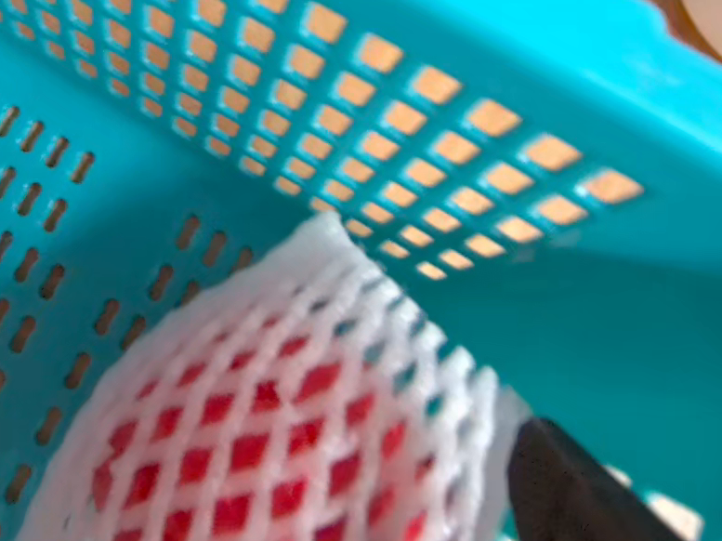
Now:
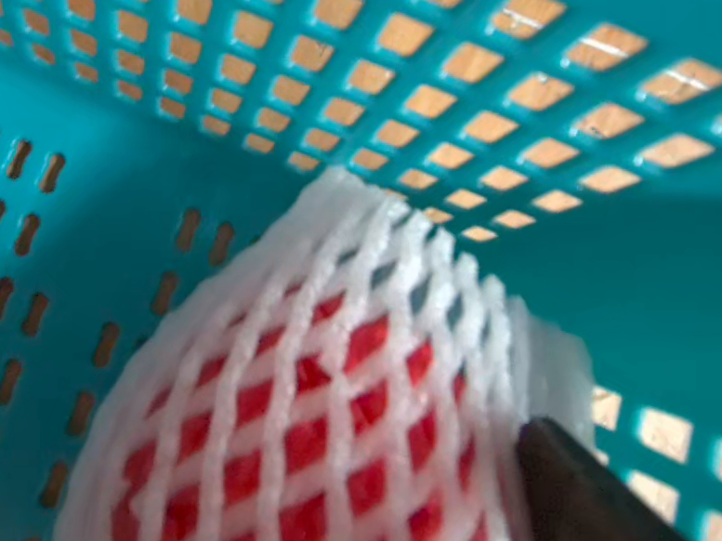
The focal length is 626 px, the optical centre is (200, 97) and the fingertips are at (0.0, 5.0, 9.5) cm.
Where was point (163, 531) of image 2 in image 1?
[129, 491]
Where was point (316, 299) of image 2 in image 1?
[286, 336]
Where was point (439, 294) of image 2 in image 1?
[392, 358]
